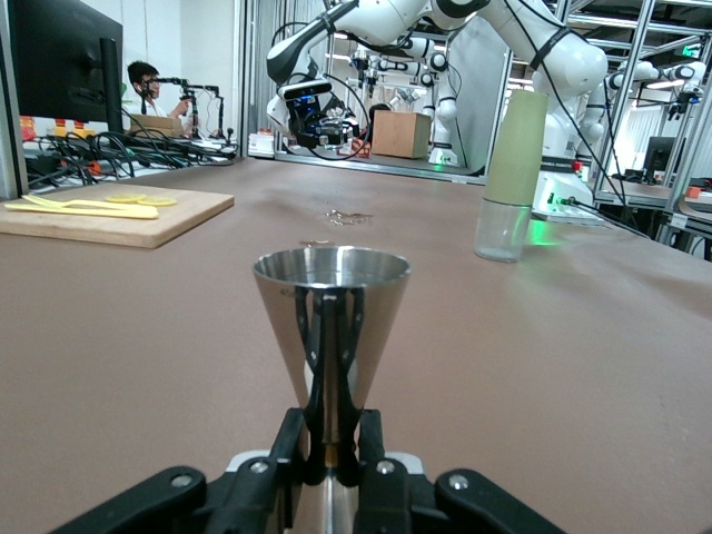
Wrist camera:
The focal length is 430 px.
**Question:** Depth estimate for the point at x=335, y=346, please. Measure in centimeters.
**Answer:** 10.6cm

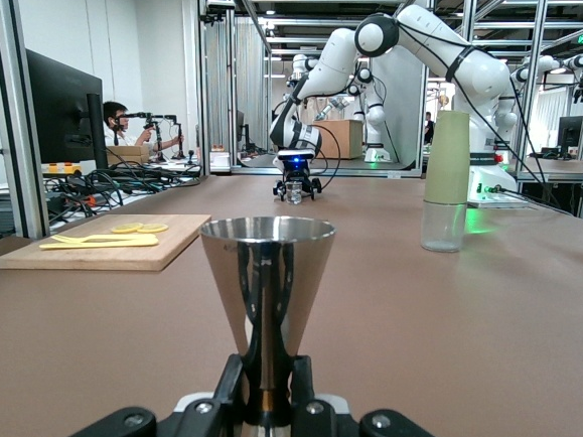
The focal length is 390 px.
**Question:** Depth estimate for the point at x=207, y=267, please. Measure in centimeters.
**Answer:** 57.6cm

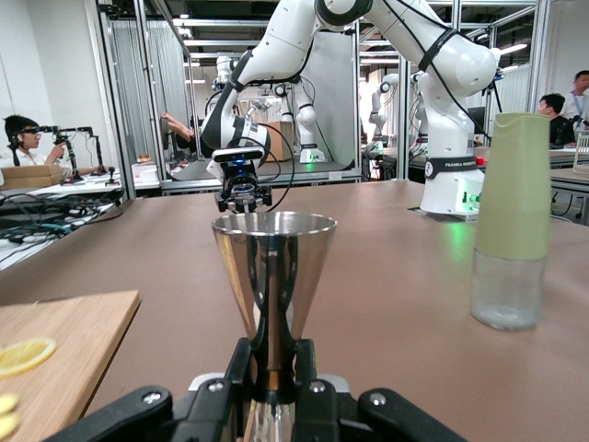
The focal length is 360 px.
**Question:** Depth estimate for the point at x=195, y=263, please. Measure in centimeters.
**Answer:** 66.4cm

